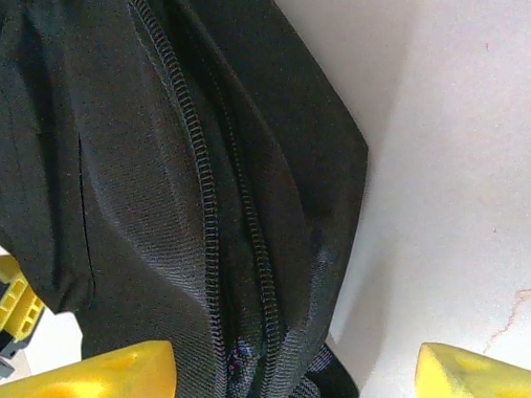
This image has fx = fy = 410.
Input: Suppose the zip at (164, 51) gets carried past the thin black strap at (326, 395) to its far side. Would it go right or left across the image?
Output: right
Input: In the camera image, does the zip at (164, 51) fail to be on the gripper's right?
Output: yes
Input: Making a collage where they overlap and the real depth order is kept, which of the thin black strap at (326, 395) or the zip at (164, 51) goes in front?
Output: the zip
